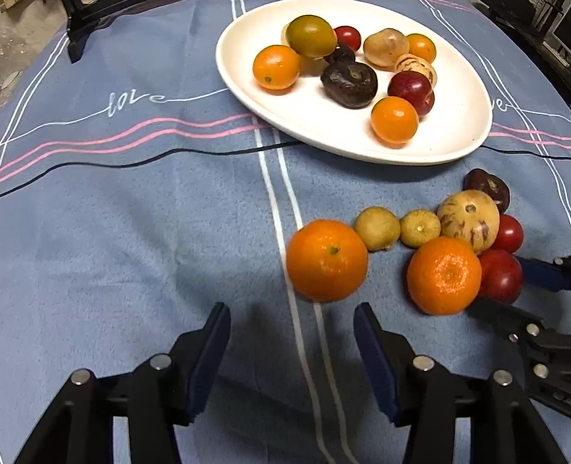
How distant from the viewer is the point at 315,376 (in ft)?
0.457

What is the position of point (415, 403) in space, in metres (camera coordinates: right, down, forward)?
(0.036, 0.047, 0.062)

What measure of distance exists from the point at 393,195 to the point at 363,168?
0.094 feet

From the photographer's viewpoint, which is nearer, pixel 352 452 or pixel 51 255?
pixel 352 452

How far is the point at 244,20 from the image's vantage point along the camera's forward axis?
0.220 meters

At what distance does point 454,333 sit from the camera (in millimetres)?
150

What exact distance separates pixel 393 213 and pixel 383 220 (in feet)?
0.042

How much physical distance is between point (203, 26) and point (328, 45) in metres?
0.186

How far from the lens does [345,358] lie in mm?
144

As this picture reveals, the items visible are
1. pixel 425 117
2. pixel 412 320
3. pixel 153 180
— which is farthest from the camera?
pixel 425 117

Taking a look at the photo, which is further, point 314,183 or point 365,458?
point 314,183

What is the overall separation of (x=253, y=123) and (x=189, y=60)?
0.400 ft

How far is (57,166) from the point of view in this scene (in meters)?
0.180

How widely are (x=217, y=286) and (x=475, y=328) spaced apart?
168mm

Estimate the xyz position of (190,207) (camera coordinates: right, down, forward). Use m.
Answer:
(-0.061, -0.015, 0.175)

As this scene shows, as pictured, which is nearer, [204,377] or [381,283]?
[204,377]

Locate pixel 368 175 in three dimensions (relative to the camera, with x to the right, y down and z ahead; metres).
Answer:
(0.058, -0.040, 0.192)

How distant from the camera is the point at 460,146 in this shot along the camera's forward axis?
175 mm

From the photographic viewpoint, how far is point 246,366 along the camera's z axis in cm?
14.0

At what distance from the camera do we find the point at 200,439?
0.119 metres

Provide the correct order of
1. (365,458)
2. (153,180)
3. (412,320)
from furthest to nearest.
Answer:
(153,180)
(412,320)
(365,458)

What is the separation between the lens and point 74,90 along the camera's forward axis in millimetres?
226

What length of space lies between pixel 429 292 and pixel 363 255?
4.2 centimetres
